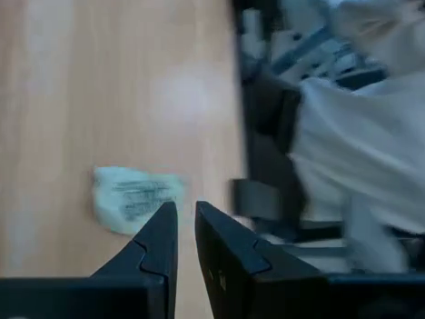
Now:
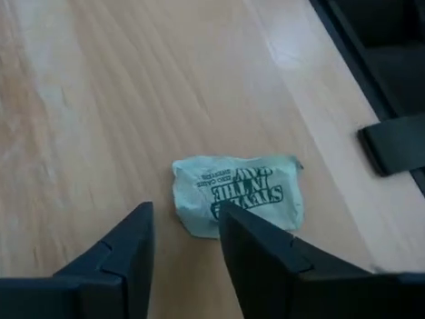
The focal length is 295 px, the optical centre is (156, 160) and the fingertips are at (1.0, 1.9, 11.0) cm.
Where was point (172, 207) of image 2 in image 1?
[90, 204]
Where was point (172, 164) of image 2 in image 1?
[94, 169]
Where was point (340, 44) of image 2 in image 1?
[240, 120]
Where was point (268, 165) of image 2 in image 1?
[167, 182]
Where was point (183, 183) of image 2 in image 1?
[104, 187]
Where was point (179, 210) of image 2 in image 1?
[98, 208]
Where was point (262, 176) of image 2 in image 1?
[162, 189]
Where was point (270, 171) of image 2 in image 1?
[168, 186]
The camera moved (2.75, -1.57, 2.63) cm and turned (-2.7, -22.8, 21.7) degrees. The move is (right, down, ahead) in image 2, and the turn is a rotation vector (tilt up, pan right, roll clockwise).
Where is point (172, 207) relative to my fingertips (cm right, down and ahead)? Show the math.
In image 1: (90, 204)
Lens distortion: small
Corrected for the turn = (90, 204) rotated by (2.7, 22.8, -21.7) degrees = (225, 189)
Disparity in x = 225 - 172 = 53 px
Pixels from centre = 225 - 156 = 69 px
Depth = (focal length * move right - pixels from centre * move ahead) / disparity = (295 * 2.75 - 69 * 2.63) / 53 = (811.25 - 181.47) / 53 = 629.78 / 53 = 11.9 cm
Right of the camera = (x - centre x) * depth / focal length = (172 - 156) * 11.9 / 295 = 0.6 cm
Down from the camera = (y - centre y) * depth / focal length = (207 - 160) * 11.9 / 295 = 1.9 cm
From the fingertips = (right, down, depth) - fingertips = (0.6, 1.9, 11.9) - (1.0, 1.9, 11.0) = (-0.4, 0.0, 0.9) cm
Between the fingers? maybe
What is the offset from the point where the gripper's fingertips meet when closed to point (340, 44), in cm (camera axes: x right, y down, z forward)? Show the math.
In image 1: (240, 120)
Lens distortion: small, but the point shifts too little to triangulate reliably
Depth ~ 16.3 cm
Right of the camera ~ 10.3 cm
Down from the camera ~ -6.5 cm
From the fingertips = (right, down, depth) - fingertips = (10.3, -6.5, 16.3) - (1.0, 1.9, 11.0) = (9.3, -8.4, 5.3) cm
Between the fingers? no
